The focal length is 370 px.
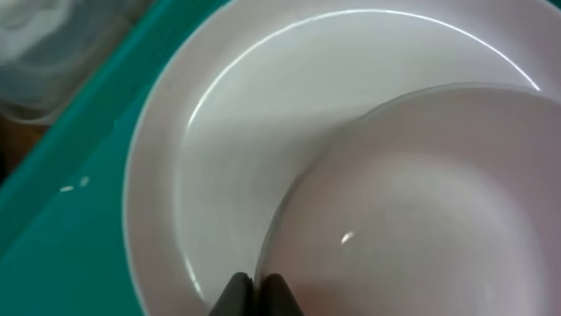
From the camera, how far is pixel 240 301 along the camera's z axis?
75mm

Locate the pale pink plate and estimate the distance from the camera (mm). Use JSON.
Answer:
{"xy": [235, 104], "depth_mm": 154}

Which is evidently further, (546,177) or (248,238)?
(248,238)

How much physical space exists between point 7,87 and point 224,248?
0.122m

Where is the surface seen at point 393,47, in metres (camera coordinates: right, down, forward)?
(0.046, -0.045, 0.153)

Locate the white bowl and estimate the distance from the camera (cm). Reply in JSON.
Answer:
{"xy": [440, 229], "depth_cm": 12.6}

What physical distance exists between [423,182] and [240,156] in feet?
0.232

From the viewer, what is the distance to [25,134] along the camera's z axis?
175 mm

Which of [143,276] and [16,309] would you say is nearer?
[143,276]

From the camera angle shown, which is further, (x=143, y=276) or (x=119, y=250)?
(x=119, y=250)

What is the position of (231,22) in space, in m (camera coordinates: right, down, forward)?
(-0.020, -0.055, 0.146)

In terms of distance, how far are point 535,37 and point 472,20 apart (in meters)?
0.023

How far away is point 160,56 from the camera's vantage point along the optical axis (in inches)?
6.56

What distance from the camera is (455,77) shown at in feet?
0.496

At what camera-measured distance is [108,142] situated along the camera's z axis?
0.552 ft

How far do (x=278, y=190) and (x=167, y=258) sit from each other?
53 millimetres

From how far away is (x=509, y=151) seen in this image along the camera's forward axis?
12.0 centimetres

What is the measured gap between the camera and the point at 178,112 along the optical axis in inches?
5.91

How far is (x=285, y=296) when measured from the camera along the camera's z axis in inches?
3.10
